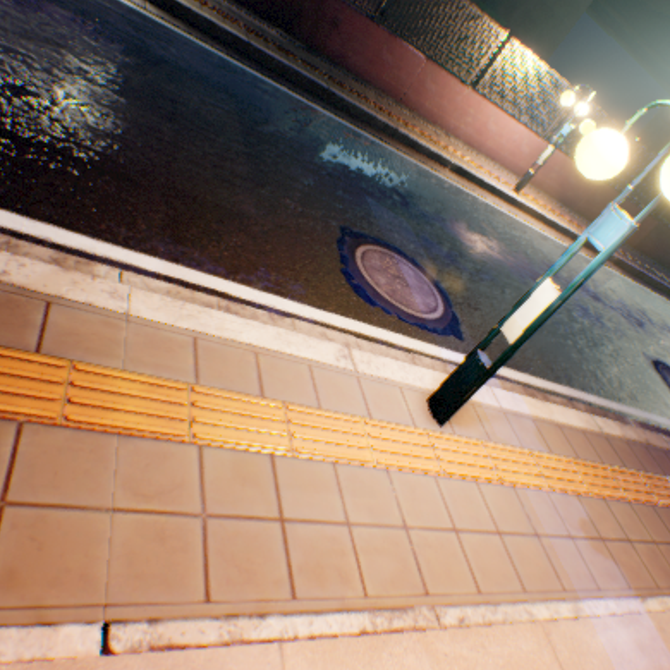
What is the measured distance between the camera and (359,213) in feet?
19.9

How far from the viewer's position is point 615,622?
10.1ft

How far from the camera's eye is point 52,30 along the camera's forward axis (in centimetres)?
517

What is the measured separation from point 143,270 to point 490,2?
24827mm

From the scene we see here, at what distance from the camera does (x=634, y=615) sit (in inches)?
127

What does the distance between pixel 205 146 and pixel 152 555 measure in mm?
4047

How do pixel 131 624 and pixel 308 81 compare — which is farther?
pixel 308 81

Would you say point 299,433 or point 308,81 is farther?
point 308,81

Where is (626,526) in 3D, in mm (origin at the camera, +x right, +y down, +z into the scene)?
(2132, 1390, 3897)

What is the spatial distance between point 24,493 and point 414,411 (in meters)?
2.19

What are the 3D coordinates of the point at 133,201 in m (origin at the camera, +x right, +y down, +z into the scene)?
(-1.37, -0.93, 3.90)

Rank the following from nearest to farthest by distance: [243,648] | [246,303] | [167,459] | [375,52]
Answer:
1. [243,648]
2. [167,459]
3. [246,303]
4. [375,52]

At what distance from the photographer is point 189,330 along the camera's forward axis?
116 inches

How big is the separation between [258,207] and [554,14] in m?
25.1

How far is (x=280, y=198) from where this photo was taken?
524 cm

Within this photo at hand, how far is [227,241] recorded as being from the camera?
4187 millimetres

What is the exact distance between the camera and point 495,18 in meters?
22.9

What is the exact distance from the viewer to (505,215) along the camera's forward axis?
10.2 meters

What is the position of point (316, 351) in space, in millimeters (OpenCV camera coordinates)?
(-96, 93, 3417)

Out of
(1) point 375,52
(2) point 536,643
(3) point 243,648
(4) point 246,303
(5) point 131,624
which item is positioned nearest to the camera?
(5) point 131,624

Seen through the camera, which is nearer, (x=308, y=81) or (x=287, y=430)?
(x=287, y=430)

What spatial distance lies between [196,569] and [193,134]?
166 inches

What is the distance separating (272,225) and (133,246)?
1.45 meters
